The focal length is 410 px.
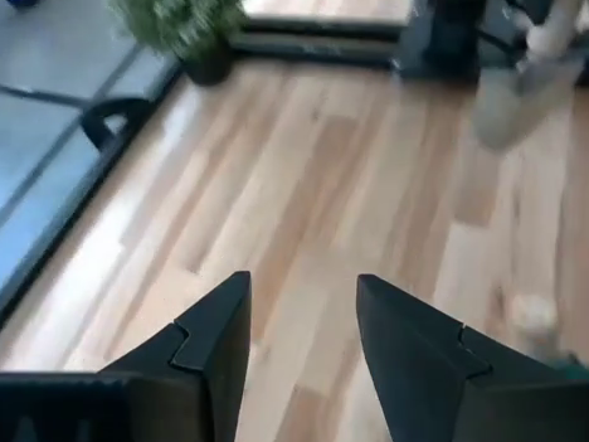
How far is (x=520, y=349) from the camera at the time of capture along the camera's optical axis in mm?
336

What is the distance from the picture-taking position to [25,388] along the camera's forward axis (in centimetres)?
3.3

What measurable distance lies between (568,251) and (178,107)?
0.486 m

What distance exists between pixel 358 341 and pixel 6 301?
0.376 m

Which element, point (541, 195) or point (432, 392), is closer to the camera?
point (432, 392)

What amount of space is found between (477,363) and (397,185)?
38.7cm

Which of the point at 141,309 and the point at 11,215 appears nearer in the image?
the point at 141,309

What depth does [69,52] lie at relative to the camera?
236.4cm

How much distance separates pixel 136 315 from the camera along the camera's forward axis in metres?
0.405

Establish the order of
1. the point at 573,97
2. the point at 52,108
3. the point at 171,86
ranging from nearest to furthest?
the point at 573,97
the point at 171,86
the point at 52,108

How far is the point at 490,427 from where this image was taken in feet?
0.179

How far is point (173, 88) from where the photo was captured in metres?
0.590

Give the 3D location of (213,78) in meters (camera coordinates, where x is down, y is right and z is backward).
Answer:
(-0.199, -0.114, -0.565)

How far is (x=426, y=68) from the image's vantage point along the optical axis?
0.494 metres

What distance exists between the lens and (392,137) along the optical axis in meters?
0.473

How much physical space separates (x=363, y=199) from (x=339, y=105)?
146mm

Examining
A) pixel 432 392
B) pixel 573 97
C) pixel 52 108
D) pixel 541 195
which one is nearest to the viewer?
pixel 432 392

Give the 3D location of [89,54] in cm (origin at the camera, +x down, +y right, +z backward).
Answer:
(-97.5, -120.0, -230.9)

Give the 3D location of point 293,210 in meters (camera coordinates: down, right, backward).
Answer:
(-0.011, -0.001, -0.442)

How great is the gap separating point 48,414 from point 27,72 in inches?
115.59

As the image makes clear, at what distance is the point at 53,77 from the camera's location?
7.390 ft

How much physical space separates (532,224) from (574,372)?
0.132 meters
